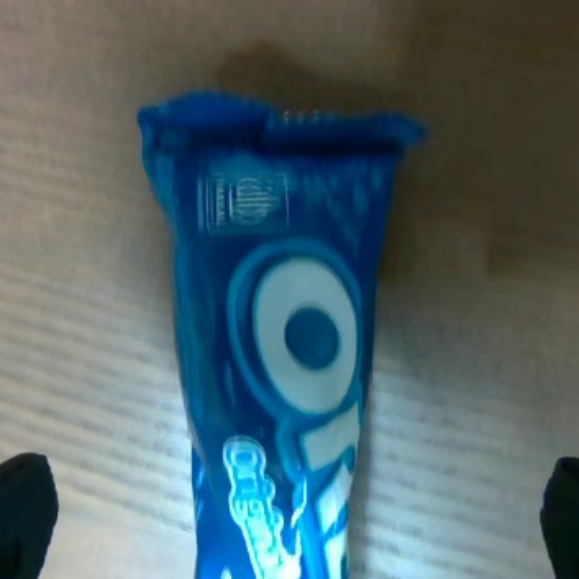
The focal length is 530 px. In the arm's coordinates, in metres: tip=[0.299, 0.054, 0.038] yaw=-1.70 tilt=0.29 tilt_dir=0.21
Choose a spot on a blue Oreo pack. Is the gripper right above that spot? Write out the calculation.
Blue Oreo pack: at (269, 179)
Spot straight below the gripper: (292, 465)
Gap right in the picture: about -0.005 m
Gap up in the picture: about 0.053 m
Picture right, in the arm's axes = (cos(yaw), sin(yaw)) = (cos(-1.70), sin(-1.70)) = (-0.129, -0.992)
Picture up, in the arm's axes = (-sin(yaw), cos(yaw)) = (0.992, -0.129)
Move = gap right * picture right + gap up * picture up = -0.005 * (-0.129, -0.992) + 0.053 * (0.992, -0.129) = (0.053, -0.002) m
Goal = tip + move = (0.299, 0.054) + (0.053, -0.002) = (0.352, 0.052) m
Length of the move = sqrt(0.053^2 + (-0.002)^2) = 0.053 m
Lined up (within 0.02 m)? 0.053 >= 0.02, so no
